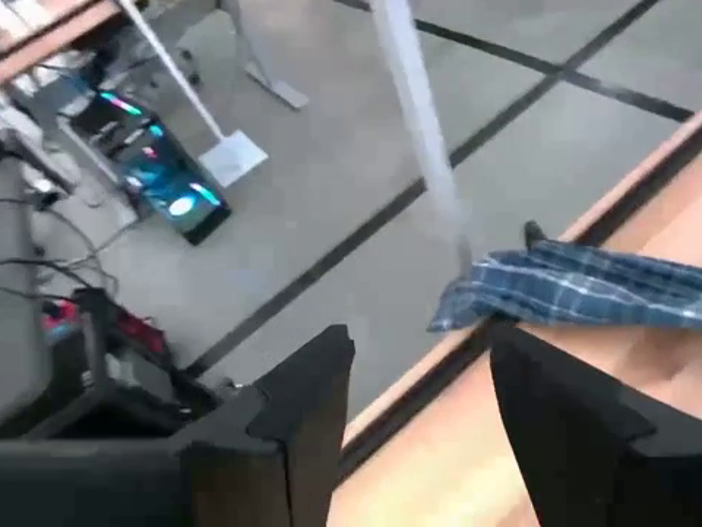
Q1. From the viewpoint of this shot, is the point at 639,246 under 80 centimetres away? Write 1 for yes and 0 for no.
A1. 1

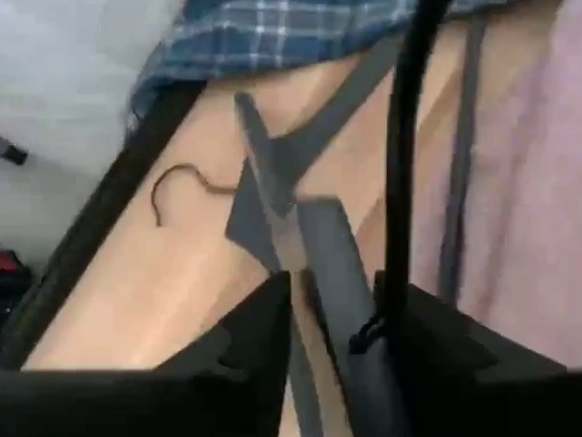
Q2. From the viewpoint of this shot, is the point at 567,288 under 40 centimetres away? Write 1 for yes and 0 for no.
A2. 1

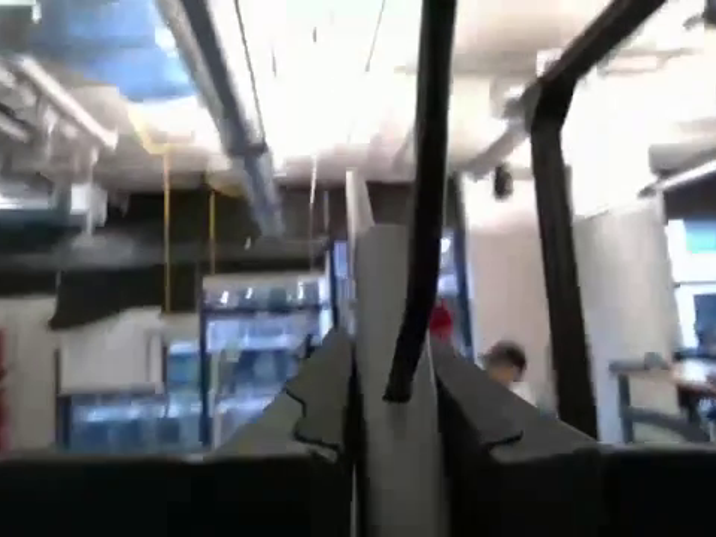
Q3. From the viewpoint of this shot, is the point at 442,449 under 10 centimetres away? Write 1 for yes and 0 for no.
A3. 1

